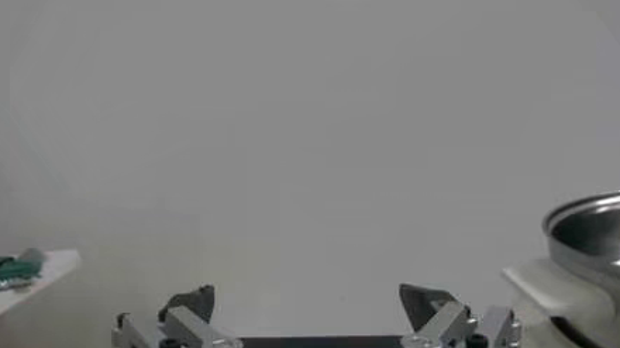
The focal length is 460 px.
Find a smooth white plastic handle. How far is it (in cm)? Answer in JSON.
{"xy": [567, 296], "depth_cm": 32.6}
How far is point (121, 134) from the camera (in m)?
0.692
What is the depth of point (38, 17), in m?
0.680
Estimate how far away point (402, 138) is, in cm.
63.6
